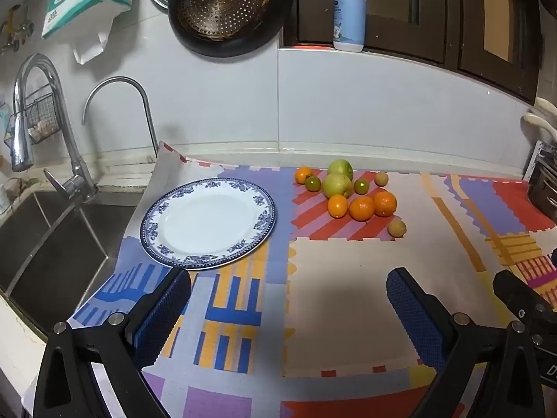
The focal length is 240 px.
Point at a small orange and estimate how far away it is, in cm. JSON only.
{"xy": [363, 206], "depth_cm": 34.8}
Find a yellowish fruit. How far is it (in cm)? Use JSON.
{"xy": [397, 227], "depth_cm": 32.4}
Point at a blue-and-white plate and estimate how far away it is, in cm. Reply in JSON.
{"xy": [210, 222], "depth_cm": 35.8}
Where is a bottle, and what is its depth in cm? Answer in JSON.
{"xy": [346, 18], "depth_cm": 32.3}
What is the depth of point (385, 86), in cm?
38.7
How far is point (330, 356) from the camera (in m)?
0.195
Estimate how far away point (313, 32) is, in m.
0.392
